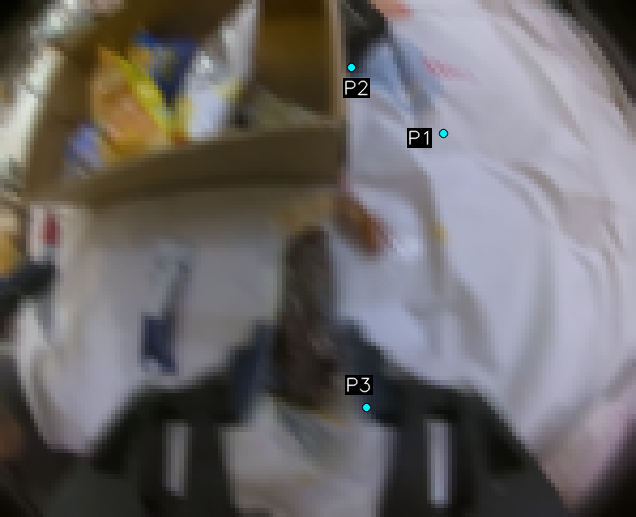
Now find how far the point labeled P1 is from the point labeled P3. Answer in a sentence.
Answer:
In the real scene, the point labeled P3 and the point labeled P1 are separated by 18.0 centimeters, point to point.
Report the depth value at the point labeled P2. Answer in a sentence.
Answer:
The scene depth at the point labeled P2 is 16.0 centimeters.
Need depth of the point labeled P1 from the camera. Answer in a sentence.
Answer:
From the viewpoint of this photo, the point labeled P1 is 14.2 centimeters away.
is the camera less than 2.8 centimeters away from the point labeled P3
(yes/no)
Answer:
No.
